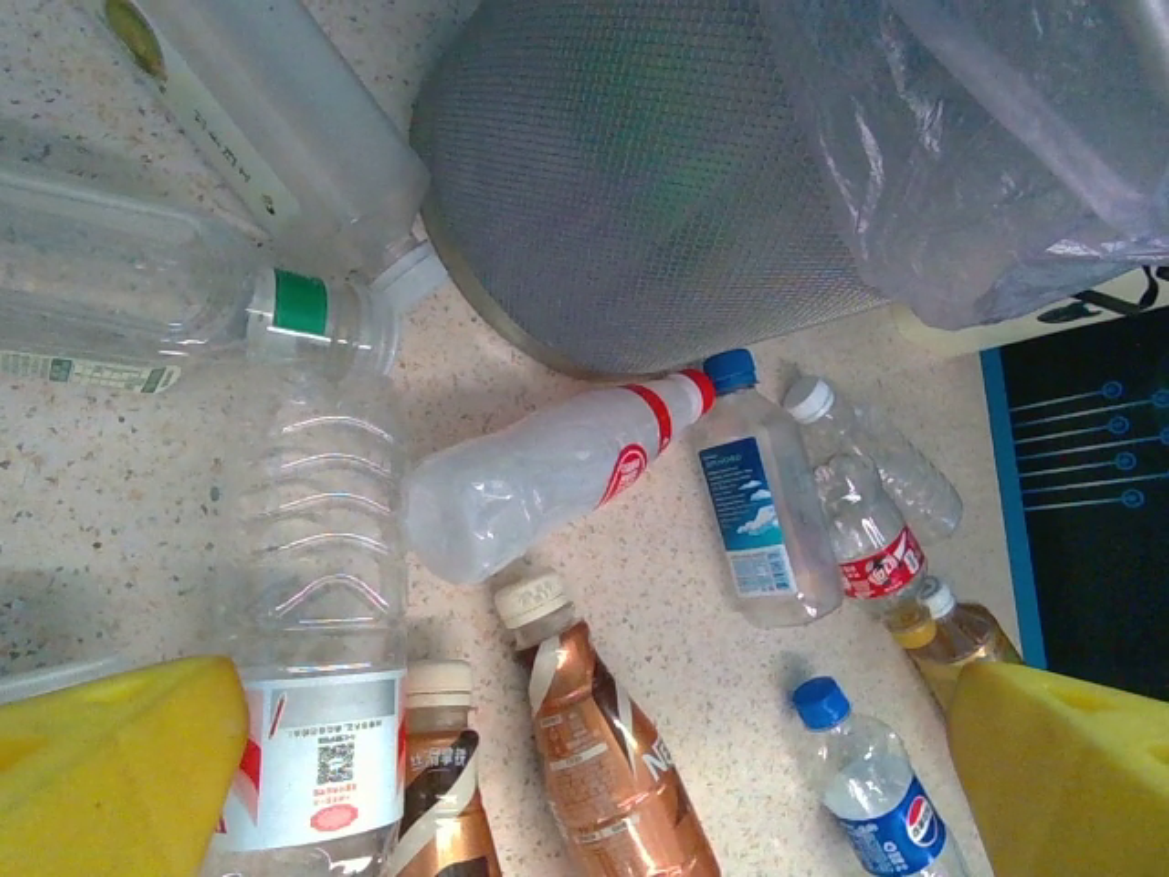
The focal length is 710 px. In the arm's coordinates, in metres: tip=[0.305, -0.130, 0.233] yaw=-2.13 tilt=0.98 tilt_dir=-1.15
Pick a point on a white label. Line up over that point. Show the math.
White label: pixel (318, 777)
Spot straight below the gripper: (249, 664)
Gap right in the picture ≈ 0.023 m
Gap up in the picture ≈ -0.034 m
Picture right, in the arm's axes = (cos(yaw), sin(yaw)) = (cos(-2.13), sin(-2.13)) = (-0.531, -0.848)
Picture up, in the arm's axes = (-sin(yaw), cos(yaw)) = (0.848, -0.531)
Move = gap right · picture right + gap up · picture up = 0.023 · (-0.531, -0.848) + (-0.034) · (0.848, -0.531) = (-0.041, -0.001) m
Target = tip + move = (0.305, -0.130) + (-0.041, -0.001) = (0.264, -0.131) m
Distance to move = √((-0.041)² + (-0.001)²) = 0.041 m
Lined up already (within 0.02 m)? 0.041 ≥ 0.02, so no
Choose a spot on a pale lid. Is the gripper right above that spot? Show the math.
Pale lid: pixel (534, 598)
Spot straight below the gripper: (249, 664)
Gap right in the picture ≈ 0.123 m
Gap up in the picture ≈ 0.028 m
Picture right, in the arm's axes = (cos(yaw), sin(yaw)) = (cos(-2.13), sin(-2.13)) = (-0.531, -0.848)
Picture up, in the arm's axes = (-sin(yaw), cos(yaw)) = (0.848, -0.531)
Move = gap right · picture right + gap up · picture up = 0.123 · (-0.531, -0.848) + 0.028 · (0.848, -0.531) = (-0.042, -0.119) m
Target = tip + move = (0.305, -0.130) + (-0.042, -0.119) = (0.263, -0.249) m
Distance to move = √((-0.042)² + (-0.119)²) = 0.126 m
Lined up (within 0.02 m)? 0.126 ≥ 0.02, so no
